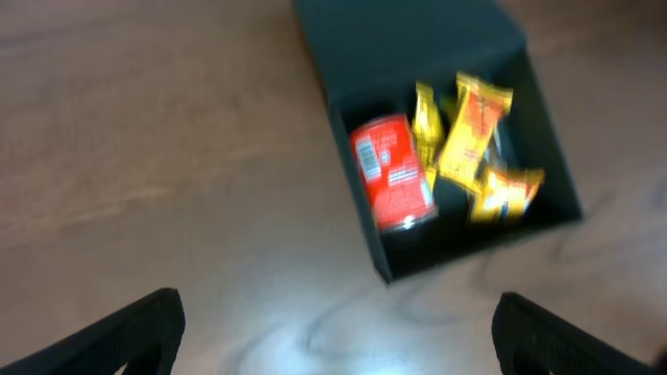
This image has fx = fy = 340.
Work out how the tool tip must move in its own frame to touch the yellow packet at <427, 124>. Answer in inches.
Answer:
Right 3.8 in, down 1.0 in, forward 11.0 in.
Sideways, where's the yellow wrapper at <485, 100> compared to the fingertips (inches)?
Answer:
Right 6.0 in.
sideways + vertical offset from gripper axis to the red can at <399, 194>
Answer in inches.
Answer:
Right 2.4 in, down 2.9 in.
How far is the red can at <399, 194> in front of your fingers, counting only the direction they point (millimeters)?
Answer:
Around 214 mm.
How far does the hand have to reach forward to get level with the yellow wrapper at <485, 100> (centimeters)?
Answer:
Around 27.9 cm.
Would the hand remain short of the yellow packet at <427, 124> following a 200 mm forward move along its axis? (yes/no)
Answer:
Yes.
